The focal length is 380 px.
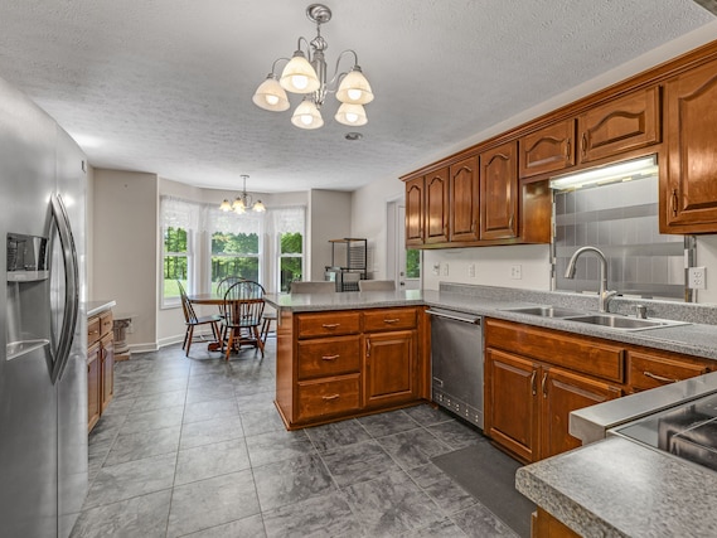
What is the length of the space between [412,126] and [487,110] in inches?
25.3

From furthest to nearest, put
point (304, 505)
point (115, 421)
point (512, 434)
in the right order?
point (115, 421) → point (512, 434) → point (304, 505)

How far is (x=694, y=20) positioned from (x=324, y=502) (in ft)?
9.87

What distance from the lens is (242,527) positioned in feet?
5.51

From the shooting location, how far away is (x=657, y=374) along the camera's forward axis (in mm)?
1498

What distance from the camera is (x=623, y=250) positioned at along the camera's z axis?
2.25 metres

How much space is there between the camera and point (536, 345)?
204cm

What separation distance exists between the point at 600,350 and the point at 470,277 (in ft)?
6.03

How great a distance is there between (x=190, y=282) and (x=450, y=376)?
459 cm

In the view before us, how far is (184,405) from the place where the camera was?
3144 mm

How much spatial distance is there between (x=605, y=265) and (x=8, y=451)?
2715 millimetres

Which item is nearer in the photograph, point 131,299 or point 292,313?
point 292,313

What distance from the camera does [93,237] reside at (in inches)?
190

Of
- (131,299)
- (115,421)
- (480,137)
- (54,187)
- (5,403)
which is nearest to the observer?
(5,403)

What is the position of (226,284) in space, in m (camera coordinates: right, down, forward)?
(-2.15, 0.24, 6.20)

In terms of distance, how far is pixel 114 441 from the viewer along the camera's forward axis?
2.50 meters

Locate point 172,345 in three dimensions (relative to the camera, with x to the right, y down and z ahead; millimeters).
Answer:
(-2607, 1076, 5364)

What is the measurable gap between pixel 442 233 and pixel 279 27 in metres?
2.05

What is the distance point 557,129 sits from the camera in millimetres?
2284

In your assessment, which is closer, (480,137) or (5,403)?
(5,403)

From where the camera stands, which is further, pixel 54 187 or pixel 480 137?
pixel 480 137

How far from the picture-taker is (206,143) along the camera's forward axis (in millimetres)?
3784

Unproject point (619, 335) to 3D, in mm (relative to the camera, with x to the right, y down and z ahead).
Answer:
(1150, 293, 1618)
